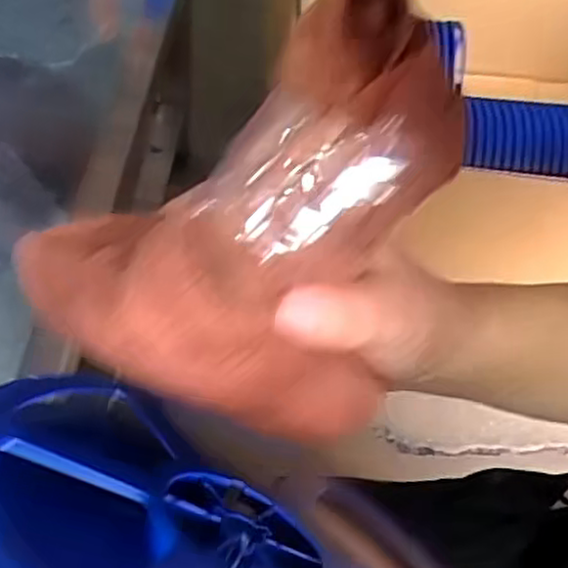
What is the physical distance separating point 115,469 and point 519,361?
0.615ft

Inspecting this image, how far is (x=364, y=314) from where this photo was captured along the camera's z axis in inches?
9.37

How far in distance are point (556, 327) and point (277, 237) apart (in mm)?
166

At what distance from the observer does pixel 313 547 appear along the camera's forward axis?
0.713 feet

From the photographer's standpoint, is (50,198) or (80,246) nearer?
(80,246)

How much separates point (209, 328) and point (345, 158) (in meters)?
0.065

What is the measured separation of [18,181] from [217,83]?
2.756 feet

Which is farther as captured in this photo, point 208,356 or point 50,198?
point 50,198

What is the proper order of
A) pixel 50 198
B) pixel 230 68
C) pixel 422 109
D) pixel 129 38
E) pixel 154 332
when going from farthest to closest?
pixel 230 68 → pixel 129 38 → pixel 50 198 → pixel 422 109 → pixel 154 332

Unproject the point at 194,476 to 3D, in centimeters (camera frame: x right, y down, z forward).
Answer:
(-3.0, 6.3, 22.3)

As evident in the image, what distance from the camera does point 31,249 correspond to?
0.702 ft

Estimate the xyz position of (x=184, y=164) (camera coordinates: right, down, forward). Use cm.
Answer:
(-16.2, -19.1, 111.3)

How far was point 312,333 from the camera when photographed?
0.227 metres

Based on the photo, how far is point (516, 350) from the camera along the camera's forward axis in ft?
1.008

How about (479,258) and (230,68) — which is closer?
(479,258)

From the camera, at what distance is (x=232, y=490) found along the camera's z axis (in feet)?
0.752

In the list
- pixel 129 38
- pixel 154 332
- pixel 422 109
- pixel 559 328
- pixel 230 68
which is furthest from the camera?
pixel 230 68

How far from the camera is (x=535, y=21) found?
1.044 m

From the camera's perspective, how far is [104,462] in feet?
0.659

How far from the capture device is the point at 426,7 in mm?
980

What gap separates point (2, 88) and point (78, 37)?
0.078 meters

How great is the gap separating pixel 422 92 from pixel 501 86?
3.376 ft

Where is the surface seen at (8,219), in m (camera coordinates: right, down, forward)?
(-0.184, -0.043, 0.448)
